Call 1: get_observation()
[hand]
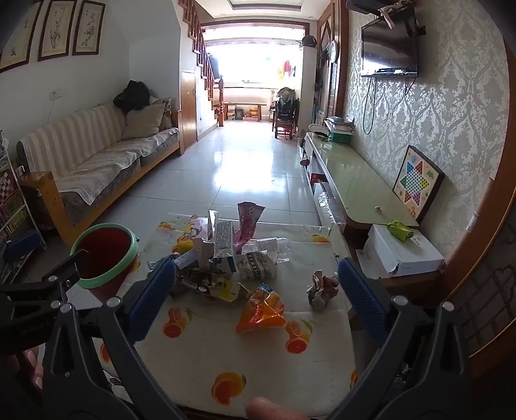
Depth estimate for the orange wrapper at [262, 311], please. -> 30.9 centimeters
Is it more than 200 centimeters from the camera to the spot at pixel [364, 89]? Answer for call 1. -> no
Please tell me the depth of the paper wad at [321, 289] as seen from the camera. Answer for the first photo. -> 37.8 centimeters
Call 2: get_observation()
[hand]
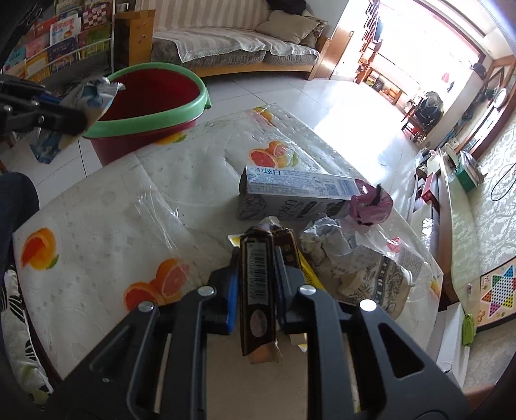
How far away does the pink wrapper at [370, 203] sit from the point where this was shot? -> 19.1 centimeters
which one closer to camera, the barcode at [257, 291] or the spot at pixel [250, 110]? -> the barcode at [257, 291]
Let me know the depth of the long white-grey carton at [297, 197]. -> 19.0 centimeters
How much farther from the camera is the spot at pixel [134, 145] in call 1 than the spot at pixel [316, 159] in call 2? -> 122.0 centimeters
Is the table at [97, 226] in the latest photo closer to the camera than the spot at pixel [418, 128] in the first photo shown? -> yes
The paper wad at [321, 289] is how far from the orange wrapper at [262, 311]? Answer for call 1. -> 14.5 centimeters
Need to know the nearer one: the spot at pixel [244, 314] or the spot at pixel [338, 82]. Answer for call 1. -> the spot at pixel [244, 314]
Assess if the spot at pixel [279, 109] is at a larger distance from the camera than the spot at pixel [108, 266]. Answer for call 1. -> yes
